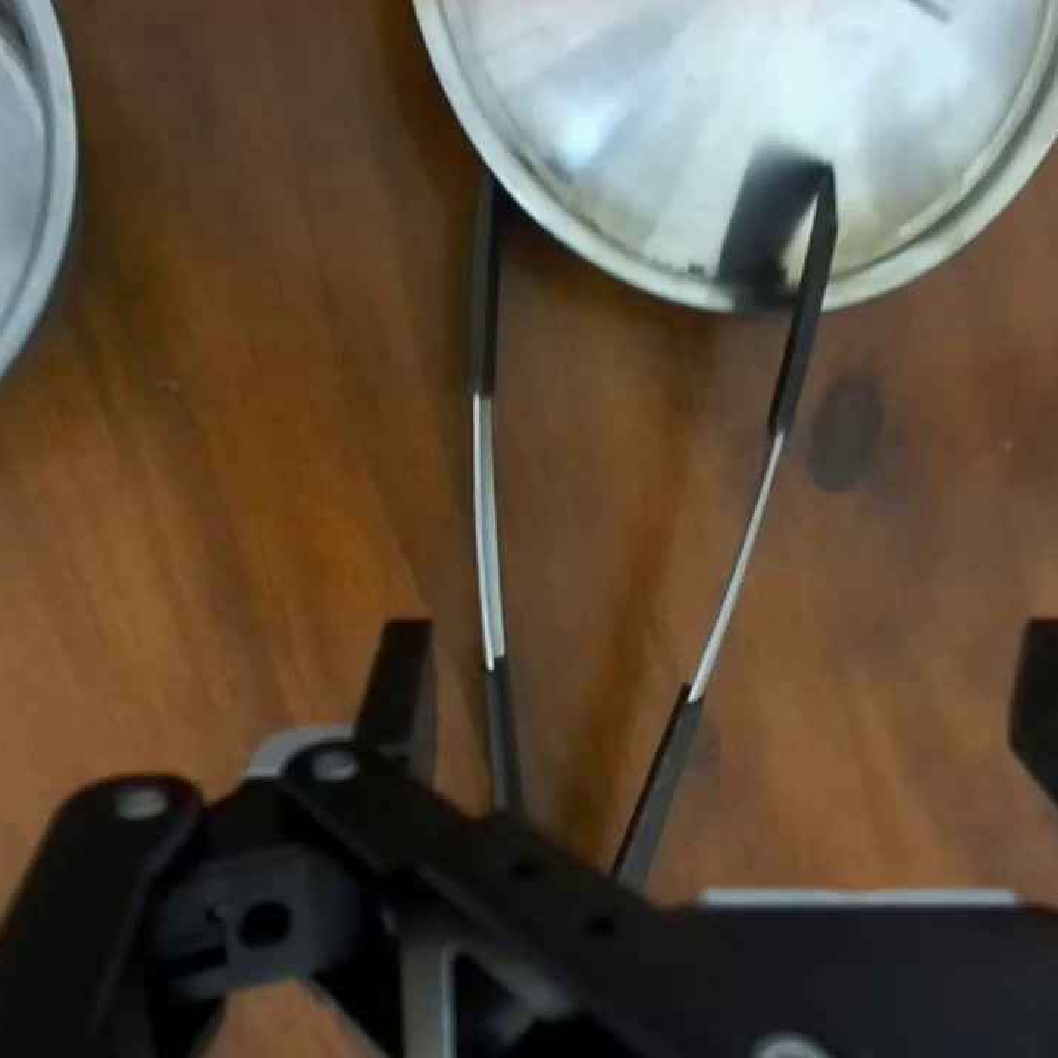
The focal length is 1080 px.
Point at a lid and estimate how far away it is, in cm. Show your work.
Pixel: (742, 94)
Endpoints: (479, 156), (1044, 156)
Size in pixels = 1044 - 479 = 565 px
Real size ≈ 15.7 cm
Distance = focal length · real size / size in pixels = 1080 · 15.7 / 565 = 30.0 cm
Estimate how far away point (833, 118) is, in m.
0.284
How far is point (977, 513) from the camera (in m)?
0.343
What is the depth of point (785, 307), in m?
0.288
